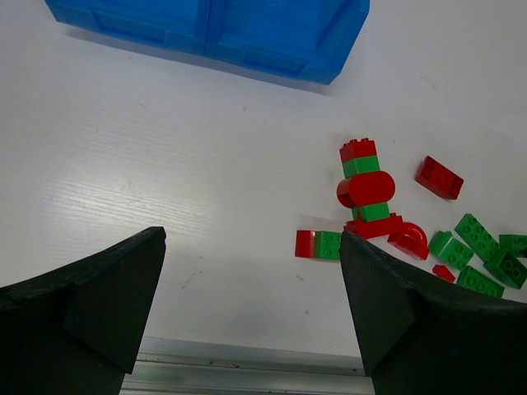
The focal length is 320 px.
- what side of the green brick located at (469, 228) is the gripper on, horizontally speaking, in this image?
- left
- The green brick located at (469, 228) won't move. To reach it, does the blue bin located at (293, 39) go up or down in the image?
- down
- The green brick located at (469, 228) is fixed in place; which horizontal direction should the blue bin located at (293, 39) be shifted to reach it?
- right
